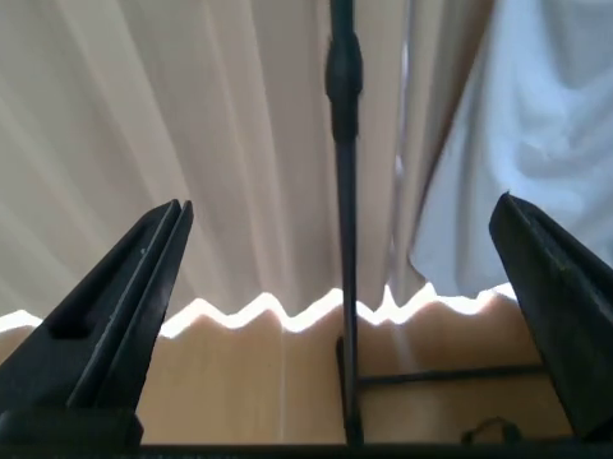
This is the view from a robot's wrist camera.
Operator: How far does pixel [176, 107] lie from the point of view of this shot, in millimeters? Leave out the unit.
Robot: 629
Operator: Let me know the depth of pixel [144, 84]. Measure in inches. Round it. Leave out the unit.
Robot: 24
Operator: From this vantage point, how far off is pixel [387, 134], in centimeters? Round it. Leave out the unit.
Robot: 65
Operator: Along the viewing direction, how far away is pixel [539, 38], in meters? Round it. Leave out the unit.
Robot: 0.38
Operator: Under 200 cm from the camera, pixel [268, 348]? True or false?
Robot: true
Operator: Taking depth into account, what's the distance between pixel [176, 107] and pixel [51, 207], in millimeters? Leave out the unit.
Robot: 352
